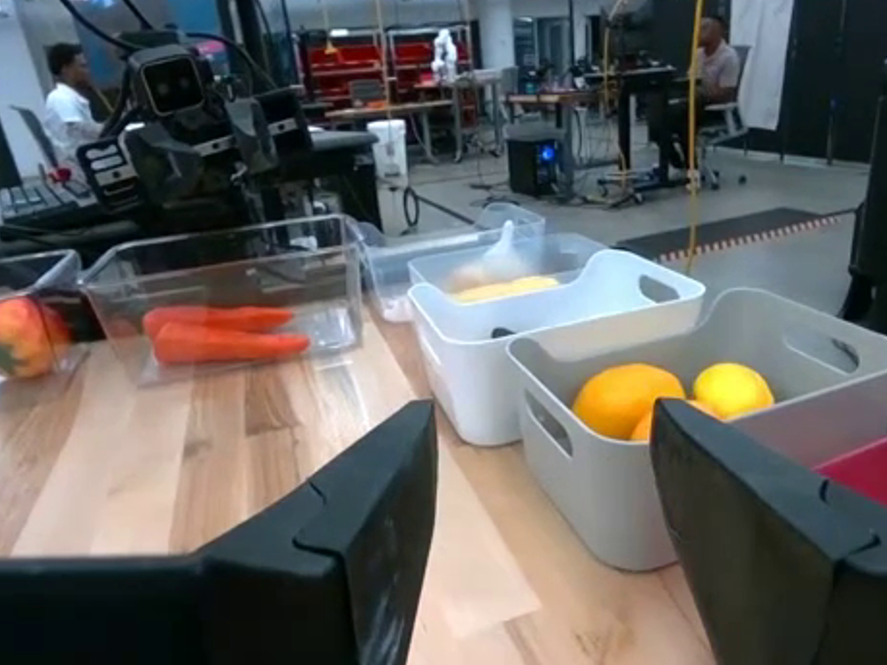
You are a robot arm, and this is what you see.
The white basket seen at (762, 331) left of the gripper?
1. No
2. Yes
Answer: 1. No
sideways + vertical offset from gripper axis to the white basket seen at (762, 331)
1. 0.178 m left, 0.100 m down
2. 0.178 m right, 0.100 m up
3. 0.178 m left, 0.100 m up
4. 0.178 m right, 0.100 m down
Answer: 4. 0.178 m right, 0.100 m down
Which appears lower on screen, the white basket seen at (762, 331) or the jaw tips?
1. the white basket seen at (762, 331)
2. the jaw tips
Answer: 2. the jaw tips
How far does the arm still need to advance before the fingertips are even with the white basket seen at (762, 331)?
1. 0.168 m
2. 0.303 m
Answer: 2. 0.303 m
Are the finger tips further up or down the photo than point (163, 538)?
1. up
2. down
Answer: 1. up
